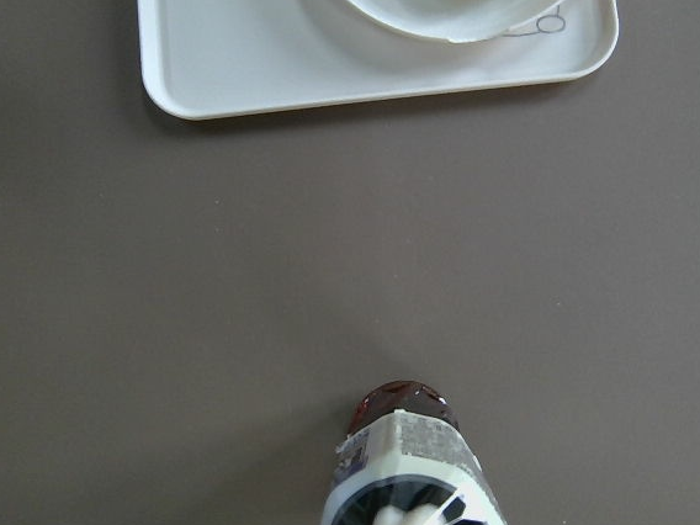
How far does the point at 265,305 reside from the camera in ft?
1.185

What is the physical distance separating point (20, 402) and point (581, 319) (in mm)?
356

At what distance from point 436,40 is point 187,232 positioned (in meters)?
0.202

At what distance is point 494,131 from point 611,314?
0.445ft

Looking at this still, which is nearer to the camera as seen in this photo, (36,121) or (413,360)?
(413,360)

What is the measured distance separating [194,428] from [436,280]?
0.177 metres

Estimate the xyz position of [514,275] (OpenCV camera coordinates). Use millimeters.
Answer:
(103, 8, 353)

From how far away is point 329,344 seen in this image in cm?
35.7

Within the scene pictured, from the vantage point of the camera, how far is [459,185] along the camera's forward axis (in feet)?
1.177

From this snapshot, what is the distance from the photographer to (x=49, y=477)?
362 mm

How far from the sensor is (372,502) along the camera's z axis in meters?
0.209

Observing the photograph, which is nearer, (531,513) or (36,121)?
(531,513)

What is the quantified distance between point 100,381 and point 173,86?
0.635 feet

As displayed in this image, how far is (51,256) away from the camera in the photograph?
0.371 metres

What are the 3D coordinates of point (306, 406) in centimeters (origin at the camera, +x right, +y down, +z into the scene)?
(-2.7, 8.9, 35.6)

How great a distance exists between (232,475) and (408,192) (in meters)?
0.207

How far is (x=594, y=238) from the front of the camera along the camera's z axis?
1.154 ft

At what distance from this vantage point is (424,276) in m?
0.356

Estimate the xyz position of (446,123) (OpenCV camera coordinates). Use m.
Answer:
(0.062, -0.089, 0.362)

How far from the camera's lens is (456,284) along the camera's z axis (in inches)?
13.98
